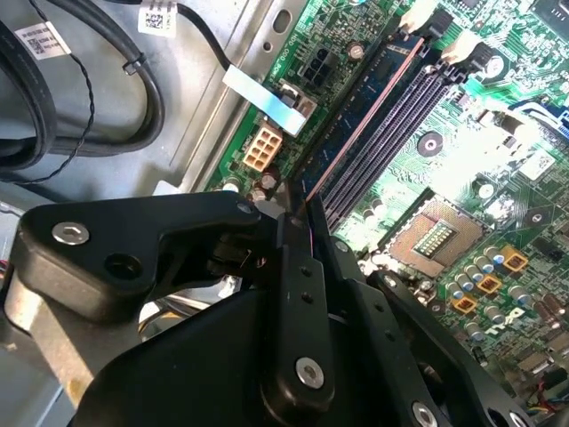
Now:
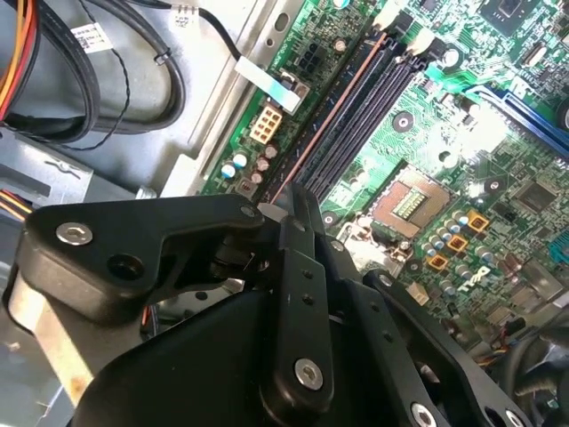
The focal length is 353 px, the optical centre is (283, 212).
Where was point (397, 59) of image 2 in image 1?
[428, 68]
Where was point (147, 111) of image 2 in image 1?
[119, 129]
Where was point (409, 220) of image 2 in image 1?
[432, 257]
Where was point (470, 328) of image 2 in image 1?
[499, 375]
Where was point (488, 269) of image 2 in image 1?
[522, 311]
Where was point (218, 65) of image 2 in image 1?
[204, 74]
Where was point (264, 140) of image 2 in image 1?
[260, 167]
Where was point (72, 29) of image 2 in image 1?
[19, 30]
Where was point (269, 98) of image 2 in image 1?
[266, 117]
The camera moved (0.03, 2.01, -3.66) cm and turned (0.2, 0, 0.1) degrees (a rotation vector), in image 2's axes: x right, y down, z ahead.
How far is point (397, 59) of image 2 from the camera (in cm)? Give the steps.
Same point in image 1: (428, 68)
Lens distortion: small
With the camera's turn undone = (428, 68) rotated by (-0.2, 0, -0.1) degrees = (428, 69)
Disparity in x = 428 - 397 = 31 px
Pixels from centre = 428 - 283 = 145 px
Depth = (focal length * move right - pixels from centre * move ahead) / disparity = (353 * 0.03 - 145 * (-3.66)) / 31 = (10.59 - (-530.7)) / 31 = 541.29 / 31 = 17.5 cm
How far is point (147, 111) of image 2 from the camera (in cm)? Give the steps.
Same point in image 1: (119, 129)
Lens distortion: small
With the camera's turn undone = (119, 129) rotated by (-0.2, 0, -0.1) degrees = (119, 131)
Disparity in x = 119 - 147 = -28 px
Pixels from centre = 119 - 283 = -164 px
Depth = (focal length * move right - pixels from centre * move ahead) / disparity = (353 * 0.03 - (-164) * (-3.66)) / (-28) = (10.59 - 600.24) / (-28) = -589.65 / (-28) = 21.1 cm
